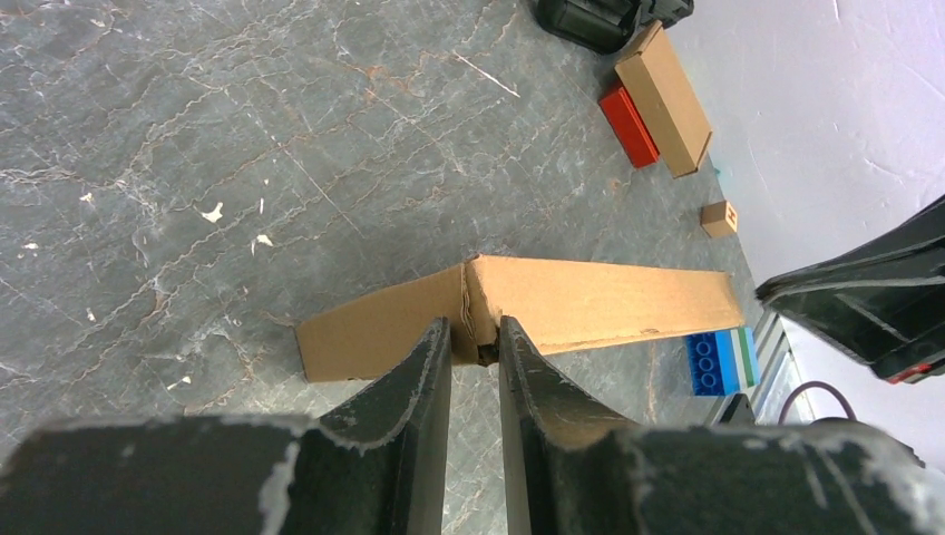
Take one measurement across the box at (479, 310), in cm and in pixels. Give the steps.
Actual span: about 22.8 cm
Edges: (298, 338), (724, 274)
Span in the image = sqrt((724 - 298)^2 + (338 - 274)^2) = 431 px
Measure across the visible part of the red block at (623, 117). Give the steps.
Actual span: about 8.2 cm
Edges: (609, 91), (649, 164)
Span in the image = sqrt((649 - 609)^2 + (164 - 91)^2) = 83 px
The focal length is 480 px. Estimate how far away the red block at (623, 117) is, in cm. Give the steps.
Depth = focal length * actual span / span in the image = 480 * 8.2 / 83 = 47.4 cm
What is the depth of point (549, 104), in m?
0.41
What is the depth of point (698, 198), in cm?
58.7
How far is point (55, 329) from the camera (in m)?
0.18
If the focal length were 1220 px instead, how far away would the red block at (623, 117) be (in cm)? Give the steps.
Depth = focal length * actual span / span in the image = 1220 * 8.2 / 83 = 120.5 cm
